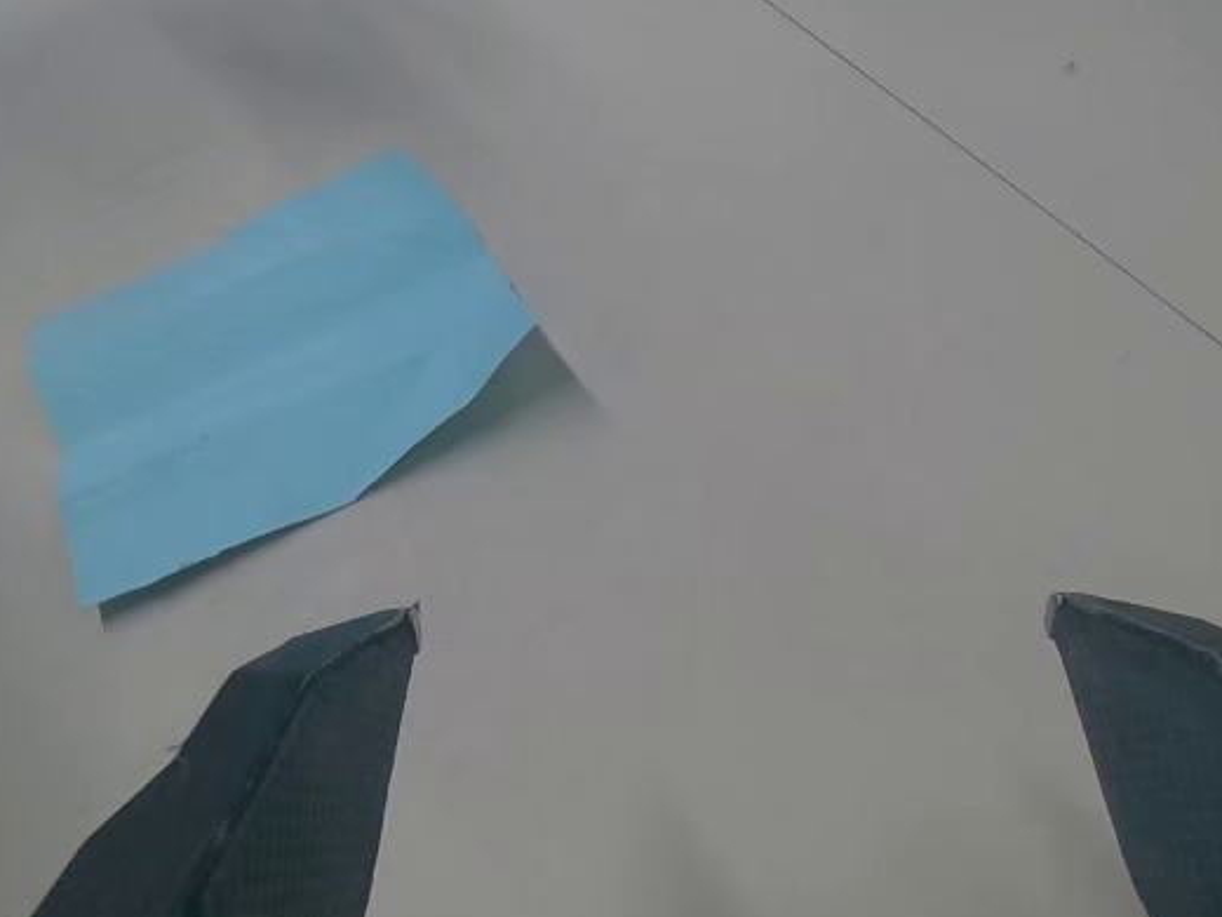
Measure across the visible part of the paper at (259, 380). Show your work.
Actual span ≈ 12.7 cm
Endpoints: (60, 479), (494, 264)
Span in pixels = sqrt((494 - 60)^2 + (479 - 264)^2) = 484 px
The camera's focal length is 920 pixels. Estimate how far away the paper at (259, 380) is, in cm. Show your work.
Depth = focal length * actual span / span in pixels = 920 * 12.7 / 484 = 24.1 cm
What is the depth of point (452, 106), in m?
0.305
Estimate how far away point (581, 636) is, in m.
0.200
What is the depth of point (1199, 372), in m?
0.218
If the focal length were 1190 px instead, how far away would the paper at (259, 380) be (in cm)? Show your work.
Depth = focal length * actual span / span in pixels = 1190 * 12.7 / 484 = 31.2 cm
